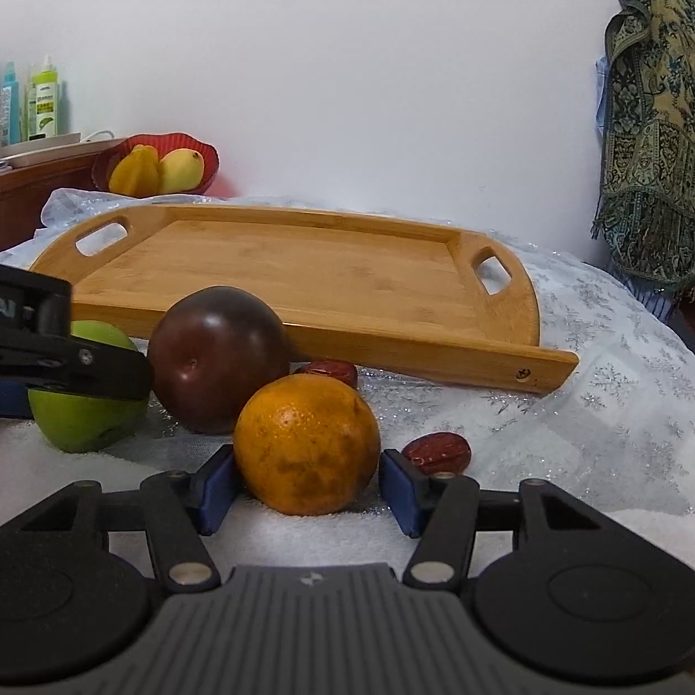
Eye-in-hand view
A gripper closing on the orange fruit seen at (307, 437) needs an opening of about 5 cm.
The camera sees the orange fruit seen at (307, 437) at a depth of 13 cm.
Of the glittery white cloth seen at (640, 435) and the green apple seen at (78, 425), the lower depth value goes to the green apple.
